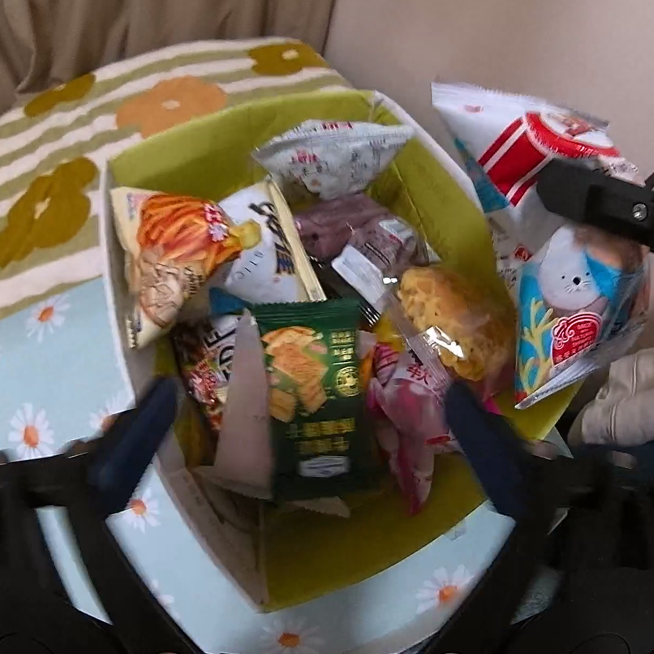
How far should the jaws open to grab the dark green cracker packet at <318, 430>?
4.6 centimeters.
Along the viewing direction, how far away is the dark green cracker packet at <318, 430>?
15.1 centimeters.
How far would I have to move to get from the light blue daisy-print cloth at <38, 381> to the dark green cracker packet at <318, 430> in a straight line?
27.7 centimeters.
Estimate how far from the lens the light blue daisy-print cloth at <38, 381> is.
22.6 centimeters.
